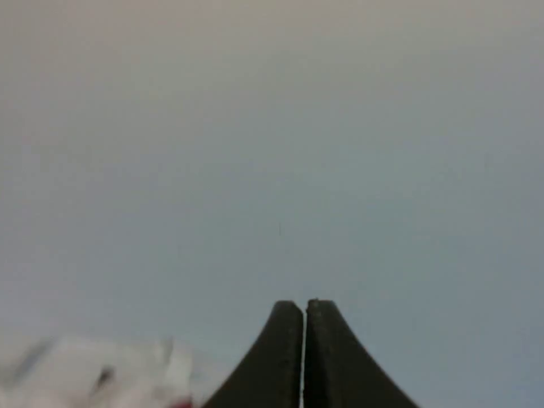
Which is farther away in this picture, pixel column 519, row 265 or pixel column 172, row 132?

pixel column 519, row 265

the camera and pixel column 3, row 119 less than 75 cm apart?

Yes.

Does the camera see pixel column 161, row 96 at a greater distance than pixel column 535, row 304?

No.

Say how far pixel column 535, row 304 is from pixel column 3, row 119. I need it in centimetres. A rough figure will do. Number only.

66

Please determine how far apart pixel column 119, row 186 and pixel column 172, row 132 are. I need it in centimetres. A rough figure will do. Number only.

8

